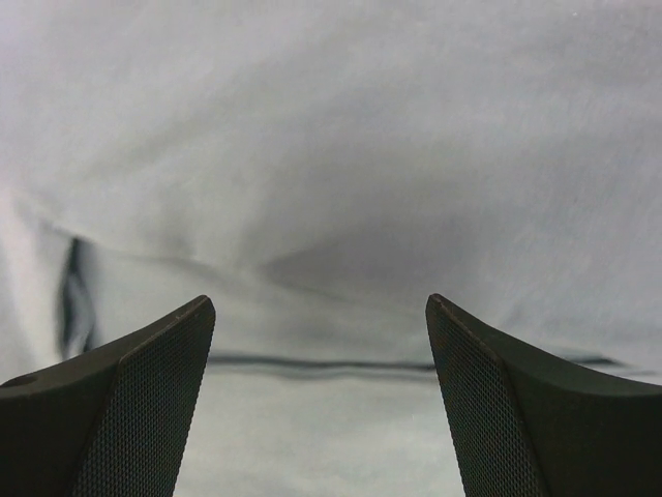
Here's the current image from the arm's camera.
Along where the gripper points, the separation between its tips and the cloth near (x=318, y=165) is 4.8 centimeters.
